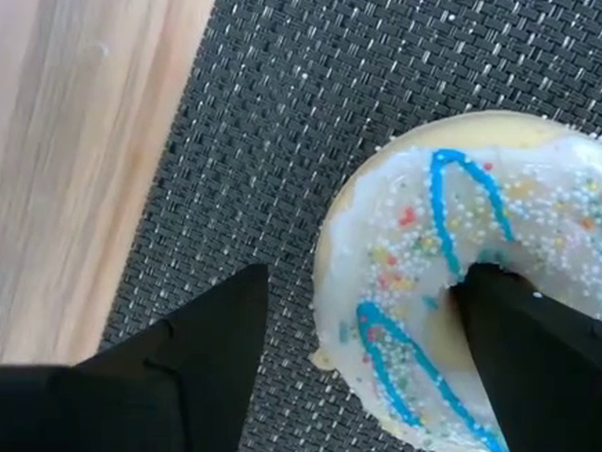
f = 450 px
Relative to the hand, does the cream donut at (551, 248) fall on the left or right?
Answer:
In this image, the cream donut at (551, 248) sits on the gripper's right.
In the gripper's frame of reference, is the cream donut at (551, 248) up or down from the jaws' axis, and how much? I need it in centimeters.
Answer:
In the gripper frame, the vertical correction needed to align with the cream donut at (551, 248) is 1.5 cm up.
